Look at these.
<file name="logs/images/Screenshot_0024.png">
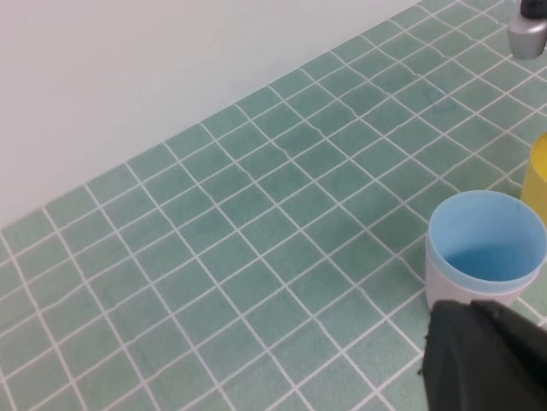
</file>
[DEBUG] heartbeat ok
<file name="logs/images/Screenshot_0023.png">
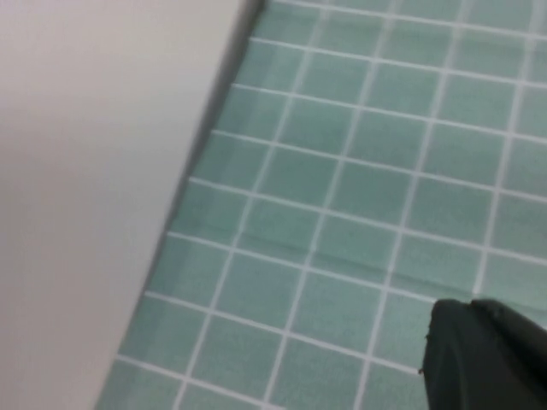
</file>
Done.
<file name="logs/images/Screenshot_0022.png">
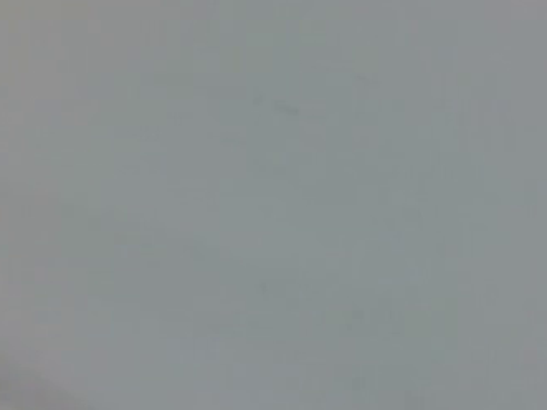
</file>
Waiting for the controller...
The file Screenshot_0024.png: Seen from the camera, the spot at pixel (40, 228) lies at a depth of 527 millimeters.
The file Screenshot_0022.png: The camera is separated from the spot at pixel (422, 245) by 540 millimeters.
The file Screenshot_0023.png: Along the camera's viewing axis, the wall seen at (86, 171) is 404 millimeters out.
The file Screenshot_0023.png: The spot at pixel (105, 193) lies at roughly 393 millimeters from the camera.
